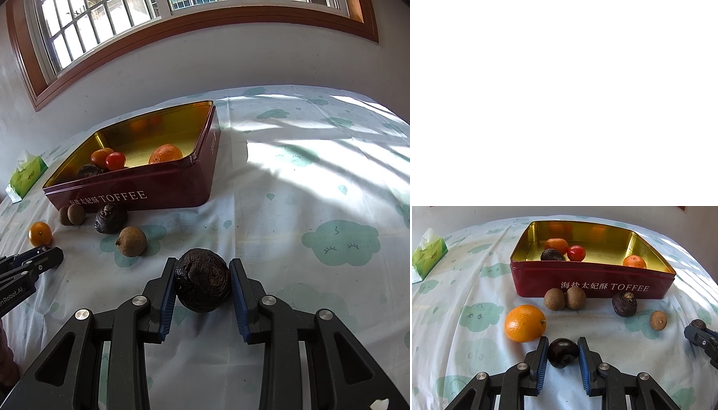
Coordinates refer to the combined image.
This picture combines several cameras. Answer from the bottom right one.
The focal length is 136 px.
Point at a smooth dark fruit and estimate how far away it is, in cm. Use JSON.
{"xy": [562, 352], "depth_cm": 10.5}
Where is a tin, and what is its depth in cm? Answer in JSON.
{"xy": [592, 283], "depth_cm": 15.5}
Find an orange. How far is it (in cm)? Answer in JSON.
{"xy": [524, 323], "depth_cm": 10.7}
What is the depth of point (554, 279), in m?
0.15
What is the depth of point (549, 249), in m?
0.19
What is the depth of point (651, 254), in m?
0.21
